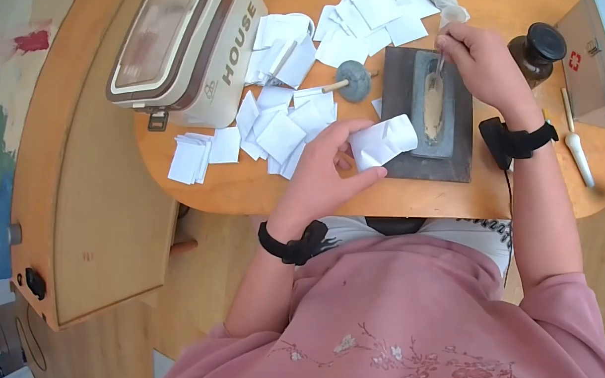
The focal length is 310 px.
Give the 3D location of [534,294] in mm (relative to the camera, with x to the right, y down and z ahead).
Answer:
(290, 131, 286)

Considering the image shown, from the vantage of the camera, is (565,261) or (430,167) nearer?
(565,261)

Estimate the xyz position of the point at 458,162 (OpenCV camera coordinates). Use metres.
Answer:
(0.233, -0.045, 0.416)

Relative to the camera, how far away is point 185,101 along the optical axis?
1.340ft

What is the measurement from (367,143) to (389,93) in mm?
130

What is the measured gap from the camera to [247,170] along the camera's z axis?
547 mm

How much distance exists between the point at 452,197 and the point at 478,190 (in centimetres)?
5.1

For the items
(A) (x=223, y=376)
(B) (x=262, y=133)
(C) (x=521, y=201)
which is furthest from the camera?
(B) (x=262, y=133)

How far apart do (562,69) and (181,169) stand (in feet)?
2.518

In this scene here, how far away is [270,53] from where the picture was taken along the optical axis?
1.612 feet

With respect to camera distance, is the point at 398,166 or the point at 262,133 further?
the point at 262,133

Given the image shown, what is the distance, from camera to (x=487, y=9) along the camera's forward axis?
462mm

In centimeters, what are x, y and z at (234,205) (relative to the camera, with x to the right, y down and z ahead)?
(-12.6, 2.8, 55.7)

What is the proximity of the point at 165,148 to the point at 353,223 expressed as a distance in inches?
17.00

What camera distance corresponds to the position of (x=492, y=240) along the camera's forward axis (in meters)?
0.502

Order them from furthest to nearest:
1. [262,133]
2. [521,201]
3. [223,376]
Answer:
1. [262,133]
2. [521,201]
3. [223,376]

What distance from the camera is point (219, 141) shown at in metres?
0.556

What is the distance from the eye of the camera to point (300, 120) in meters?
0.497

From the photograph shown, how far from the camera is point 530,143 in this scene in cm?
27.6

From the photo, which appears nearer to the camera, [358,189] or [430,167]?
[358,189]

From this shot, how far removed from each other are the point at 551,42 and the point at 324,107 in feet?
1.195

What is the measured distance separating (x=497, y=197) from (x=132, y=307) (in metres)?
1.637

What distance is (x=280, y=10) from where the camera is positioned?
581mm
